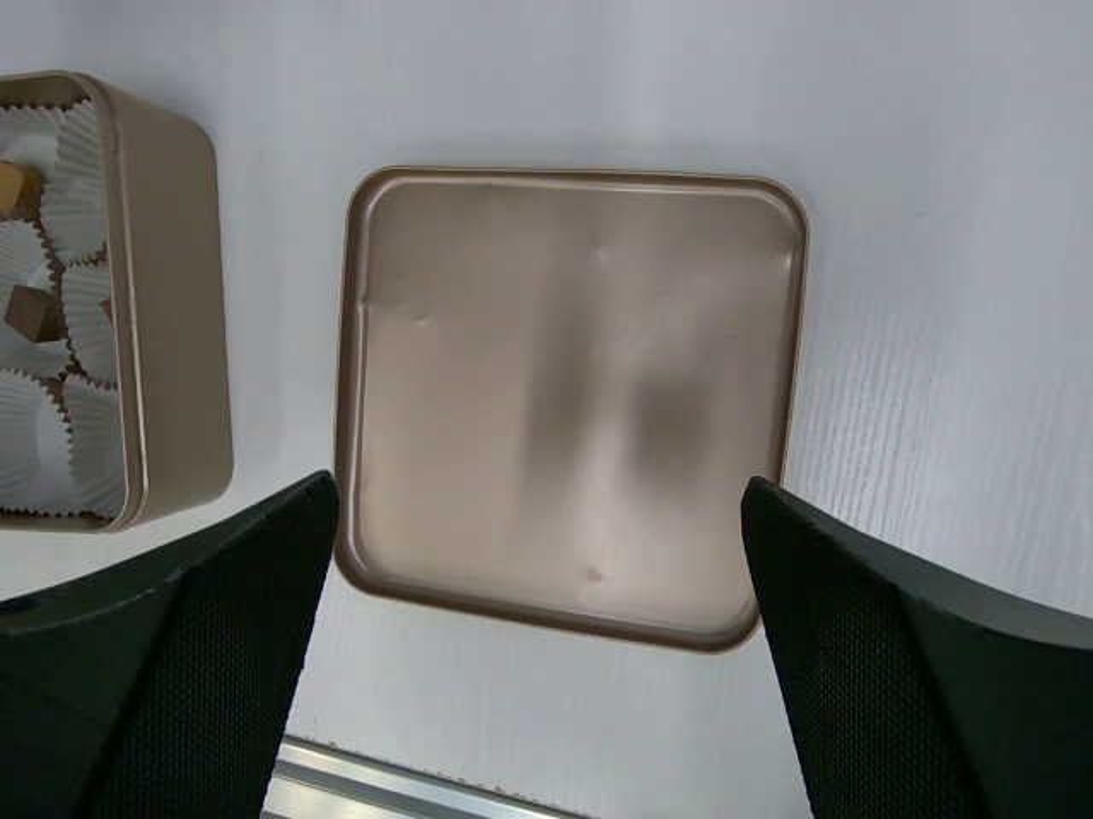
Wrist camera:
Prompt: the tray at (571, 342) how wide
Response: 189 millimetres

